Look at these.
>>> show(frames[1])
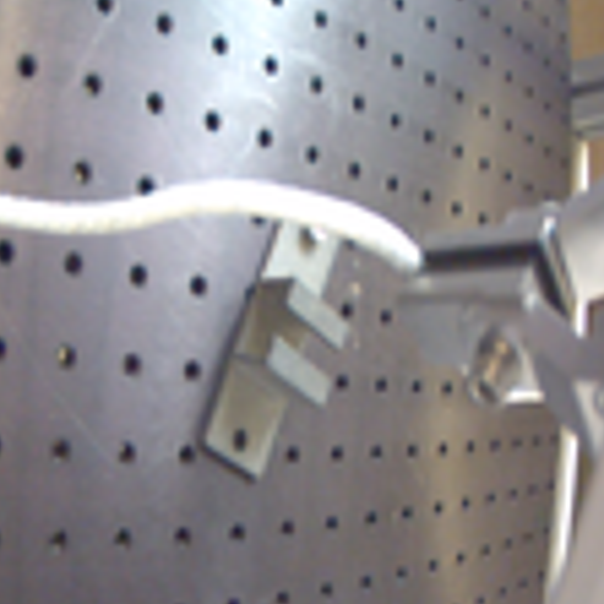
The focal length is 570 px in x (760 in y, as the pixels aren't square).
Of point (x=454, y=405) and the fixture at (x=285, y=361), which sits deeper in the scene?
Point (x=454, y=405) is deeper.

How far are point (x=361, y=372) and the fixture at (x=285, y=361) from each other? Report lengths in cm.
Best guess: 7.0 cm.

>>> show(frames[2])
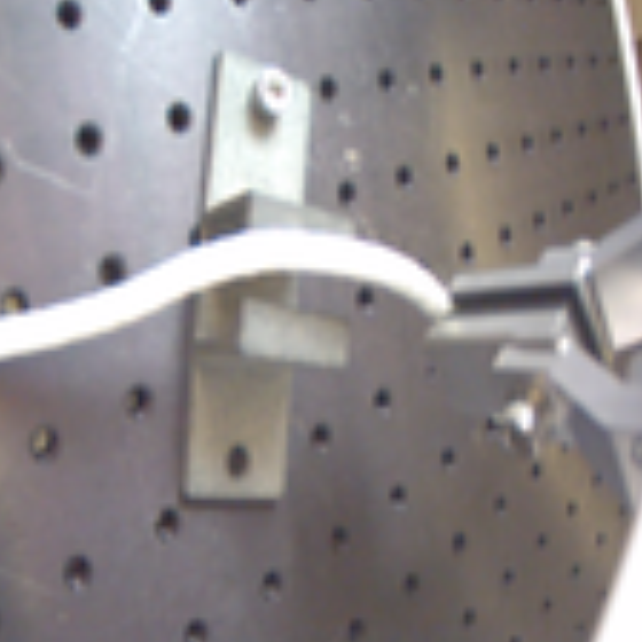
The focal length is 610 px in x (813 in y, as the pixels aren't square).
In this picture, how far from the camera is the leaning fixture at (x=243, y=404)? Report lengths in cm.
15.6 cm or so.

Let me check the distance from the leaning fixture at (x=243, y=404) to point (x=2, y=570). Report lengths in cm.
About 6.9 cm apart.

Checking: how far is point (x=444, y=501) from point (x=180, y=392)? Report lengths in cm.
About 10.2 cm, straight-line.

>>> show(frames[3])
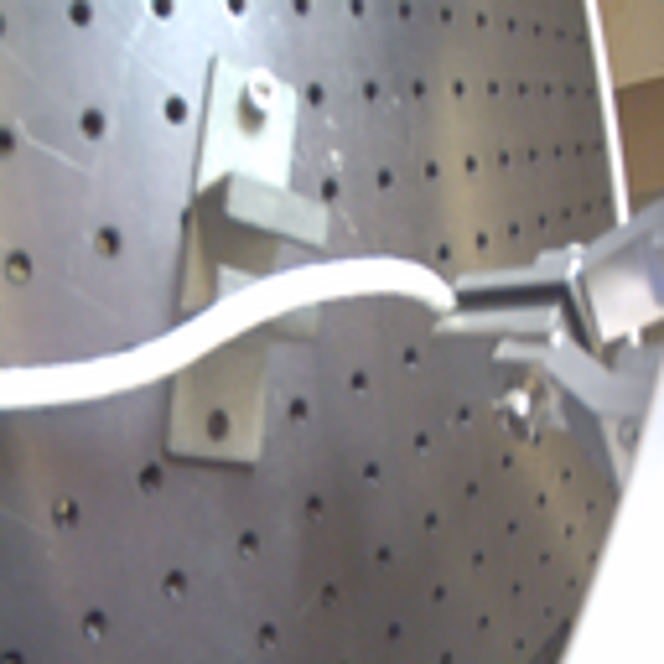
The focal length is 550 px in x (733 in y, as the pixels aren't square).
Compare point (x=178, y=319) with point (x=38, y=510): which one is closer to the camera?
It's point (x=38, y=510).

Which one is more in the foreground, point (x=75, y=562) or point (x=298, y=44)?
Point (x=75, y=562), it seems.

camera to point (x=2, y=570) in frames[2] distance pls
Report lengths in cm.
Looks like 12.1 cm.

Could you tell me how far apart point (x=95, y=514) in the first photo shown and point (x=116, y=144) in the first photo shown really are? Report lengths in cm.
It's about 10.2 cm.

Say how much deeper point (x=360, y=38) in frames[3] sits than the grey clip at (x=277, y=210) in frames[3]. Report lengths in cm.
Depth difference is 5.3 cm.

